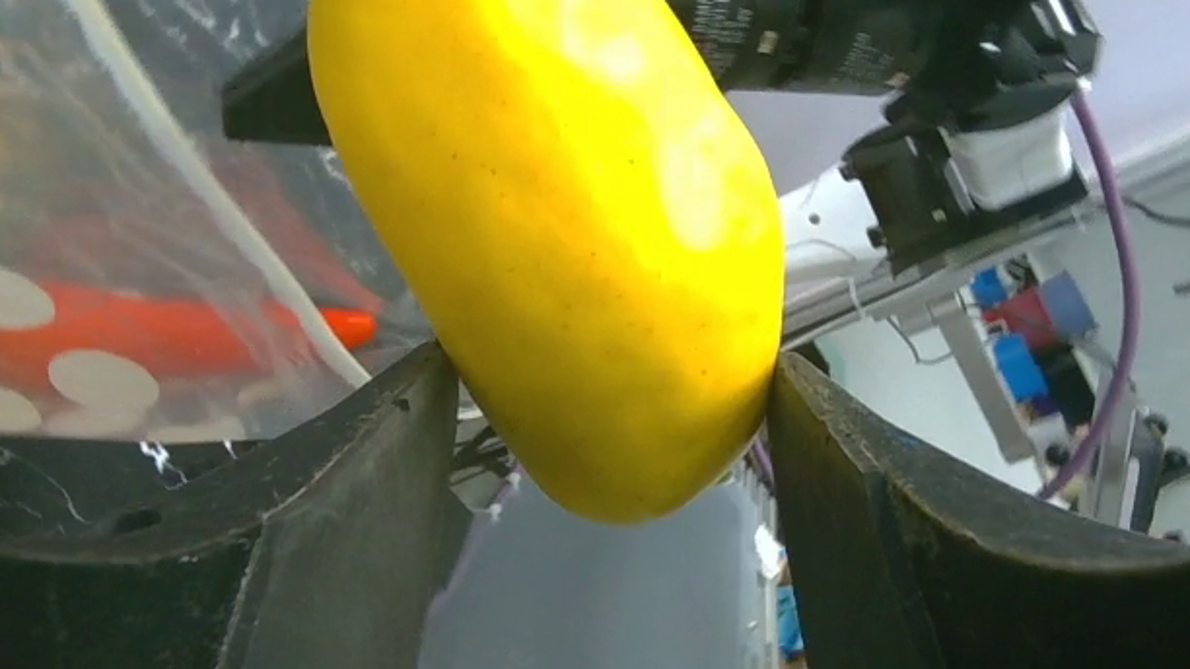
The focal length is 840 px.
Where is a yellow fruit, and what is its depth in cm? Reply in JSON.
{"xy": [560, 174], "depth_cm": 11.3}
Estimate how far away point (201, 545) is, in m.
0.060
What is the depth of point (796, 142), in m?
0.765
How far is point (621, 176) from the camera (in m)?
0.114
